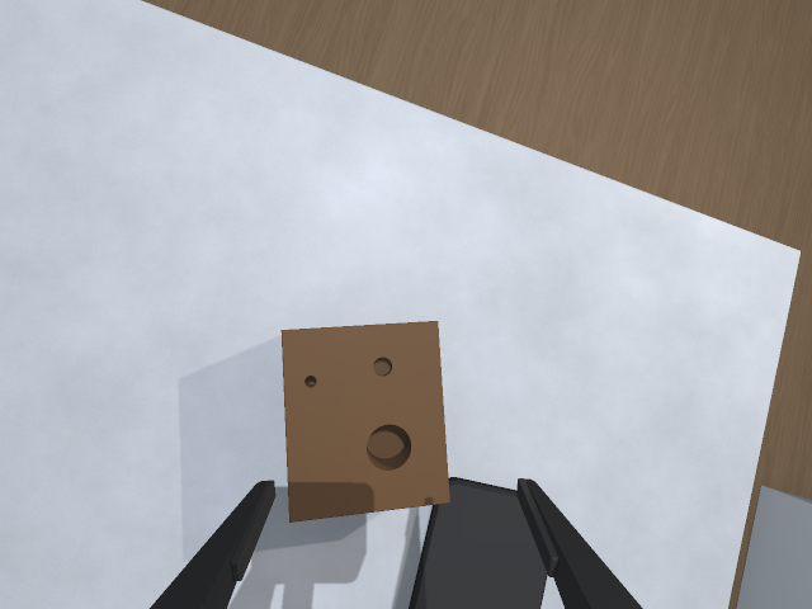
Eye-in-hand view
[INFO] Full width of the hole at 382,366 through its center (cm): 1
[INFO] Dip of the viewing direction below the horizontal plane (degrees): 81
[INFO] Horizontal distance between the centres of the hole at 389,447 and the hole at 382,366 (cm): 4
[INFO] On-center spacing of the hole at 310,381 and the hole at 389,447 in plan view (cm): 5
